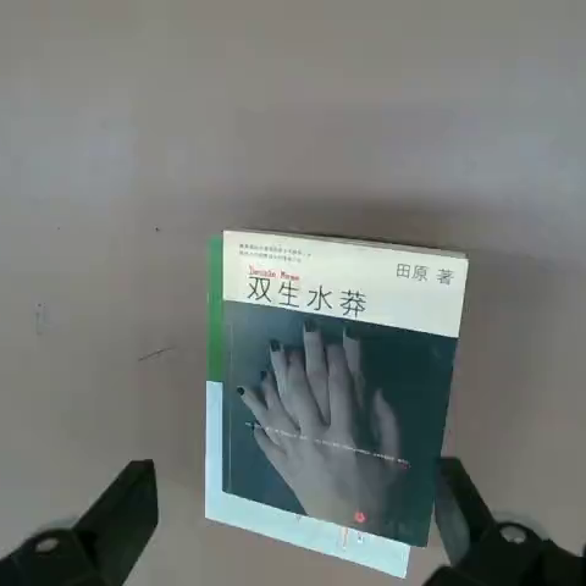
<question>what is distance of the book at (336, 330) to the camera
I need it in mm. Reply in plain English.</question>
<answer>Along the camera's viewing axis, the book at (336, 330) is 319 mm out.</answer>
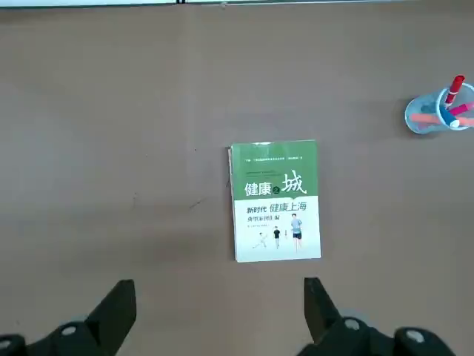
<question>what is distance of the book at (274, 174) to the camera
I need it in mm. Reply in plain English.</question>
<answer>Along the camera's viewing axis, the book at (274, 174) is 574 mm out.</answer>
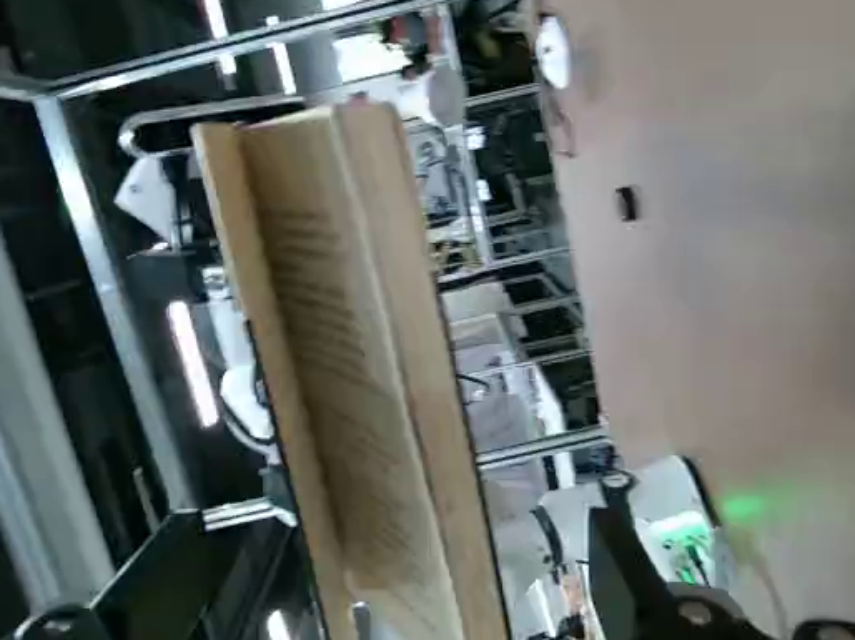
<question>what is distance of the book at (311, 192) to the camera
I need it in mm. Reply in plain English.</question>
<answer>Along the camera's viewing axis, the book at (311, 192) is 237 mm out.</answer>
